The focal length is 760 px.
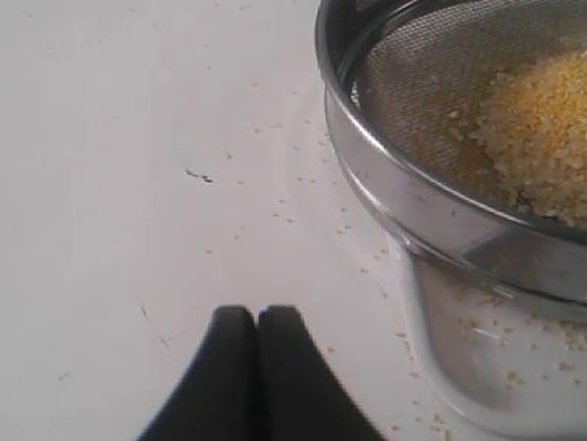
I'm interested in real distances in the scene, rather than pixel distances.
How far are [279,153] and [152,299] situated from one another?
88 mm

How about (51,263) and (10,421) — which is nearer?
(10,421)

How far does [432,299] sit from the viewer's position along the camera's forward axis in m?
0.28

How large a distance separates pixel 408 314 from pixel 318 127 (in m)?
0.10

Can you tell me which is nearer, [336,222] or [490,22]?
[336,222]

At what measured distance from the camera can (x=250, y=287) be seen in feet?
0.93

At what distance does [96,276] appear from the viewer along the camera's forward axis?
291 millimetres

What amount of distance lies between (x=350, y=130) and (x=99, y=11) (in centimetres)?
22.0

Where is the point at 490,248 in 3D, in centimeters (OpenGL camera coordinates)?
(6.0, -0.8, -24.1)

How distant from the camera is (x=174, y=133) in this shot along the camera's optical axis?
0.34m

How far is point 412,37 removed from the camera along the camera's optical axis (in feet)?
1.15

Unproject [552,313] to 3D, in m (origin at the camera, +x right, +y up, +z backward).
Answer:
(0.084, -0.030, -0.259)

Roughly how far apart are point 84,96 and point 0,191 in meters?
0.07

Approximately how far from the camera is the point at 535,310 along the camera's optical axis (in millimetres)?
264

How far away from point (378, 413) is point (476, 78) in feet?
0.52

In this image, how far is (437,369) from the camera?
10.13 inches

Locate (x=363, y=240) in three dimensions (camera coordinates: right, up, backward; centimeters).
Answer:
(2.7, -0.8, -29.6)

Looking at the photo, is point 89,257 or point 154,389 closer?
point 154,389

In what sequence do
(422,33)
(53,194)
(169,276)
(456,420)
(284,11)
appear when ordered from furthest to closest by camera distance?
(284,11)
(422,33)
(53,194)
(169,276)
(456,420)

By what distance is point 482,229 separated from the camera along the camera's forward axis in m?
0.23

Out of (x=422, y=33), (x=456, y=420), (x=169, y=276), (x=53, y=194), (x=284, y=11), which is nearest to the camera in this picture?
(x=456, y=420)

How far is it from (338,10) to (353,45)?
25 millimetres

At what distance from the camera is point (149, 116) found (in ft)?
1.16
